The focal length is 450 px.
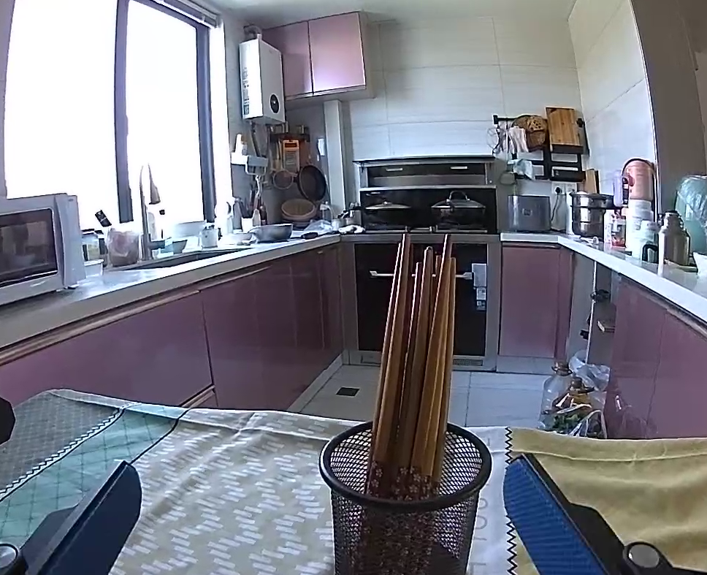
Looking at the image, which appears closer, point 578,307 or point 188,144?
point 578,307

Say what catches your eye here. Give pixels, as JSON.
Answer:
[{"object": "black mesh cup", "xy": [403, 532]}]

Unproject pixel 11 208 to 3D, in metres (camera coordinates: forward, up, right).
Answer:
(0.807, 0.210, -0.780)

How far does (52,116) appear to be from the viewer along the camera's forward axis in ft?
4.539

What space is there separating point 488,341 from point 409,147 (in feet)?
4.513

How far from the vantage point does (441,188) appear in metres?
2.688

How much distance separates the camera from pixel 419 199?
2.720 meters

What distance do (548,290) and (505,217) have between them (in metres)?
0.613

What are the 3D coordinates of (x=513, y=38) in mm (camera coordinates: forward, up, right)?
(2584, 1716, 1106)

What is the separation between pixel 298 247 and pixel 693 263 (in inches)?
63.09

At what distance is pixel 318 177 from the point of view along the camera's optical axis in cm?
305.2

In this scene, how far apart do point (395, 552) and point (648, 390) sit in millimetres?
1028

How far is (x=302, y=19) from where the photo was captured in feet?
8.684

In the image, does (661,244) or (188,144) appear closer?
(661,244)

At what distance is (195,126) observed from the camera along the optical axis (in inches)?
94.72

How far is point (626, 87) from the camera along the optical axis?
1683mm

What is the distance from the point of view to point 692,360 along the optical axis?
0.685 meters

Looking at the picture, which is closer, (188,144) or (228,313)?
(228,313)
